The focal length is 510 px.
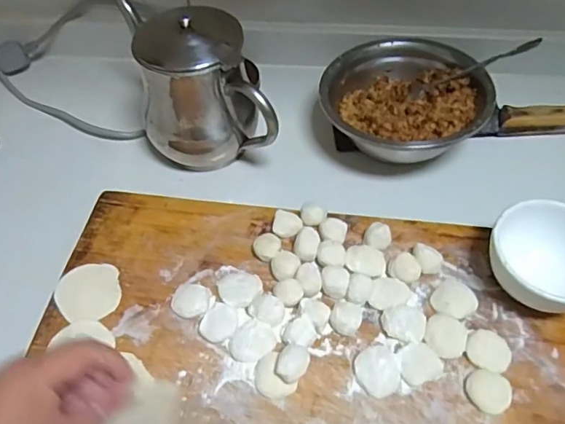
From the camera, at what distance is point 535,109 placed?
0.575m

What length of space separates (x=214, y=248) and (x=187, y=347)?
3.81 inches

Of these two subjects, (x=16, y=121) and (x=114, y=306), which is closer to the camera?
(x=114, y=306)

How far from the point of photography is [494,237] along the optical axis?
1.359ft

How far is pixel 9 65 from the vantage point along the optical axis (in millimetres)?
658

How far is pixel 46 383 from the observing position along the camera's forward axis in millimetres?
287

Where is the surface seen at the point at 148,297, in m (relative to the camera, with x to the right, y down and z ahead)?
(-0.116, 0.074, 0.443)

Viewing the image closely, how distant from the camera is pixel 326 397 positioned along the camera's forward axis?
15.38 inches

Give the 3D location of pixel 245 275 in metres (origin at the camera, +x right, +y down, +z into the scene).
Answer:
(-0.033, 0.056, 0.451)

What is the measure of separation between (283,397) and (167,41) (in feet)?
1.104

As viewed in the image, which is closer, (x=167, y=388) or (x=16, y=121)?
(x=167, y=388)

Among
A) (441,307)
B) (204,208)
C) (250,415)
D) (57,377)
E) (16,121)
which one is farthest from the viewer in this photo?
(16,121)

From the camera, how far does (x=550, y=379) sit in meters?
0.397

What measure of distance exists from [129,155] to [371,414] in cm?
38.6

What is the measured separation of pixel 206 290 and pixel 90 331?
10.0 centimetres

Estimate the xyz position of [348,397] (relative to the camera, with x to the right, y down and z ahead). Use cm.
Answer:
(5.0, 14.1, 39.0)

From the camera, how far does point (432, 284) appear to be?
445 millimetres

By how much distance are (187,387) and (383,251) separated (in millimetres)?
206

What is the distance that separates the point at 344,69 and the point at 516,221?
10.09 inches

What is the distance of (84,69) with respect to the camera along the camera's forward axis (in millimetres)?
680

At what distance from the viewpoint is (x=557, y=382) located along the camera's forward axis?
0.396 metres

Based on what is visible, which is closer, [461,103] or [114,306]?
[114,306]

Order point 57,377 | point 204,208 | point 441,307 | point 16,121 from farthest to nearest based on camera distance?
point 16,121 → point 204,208 → point 441,307 → point 57,377
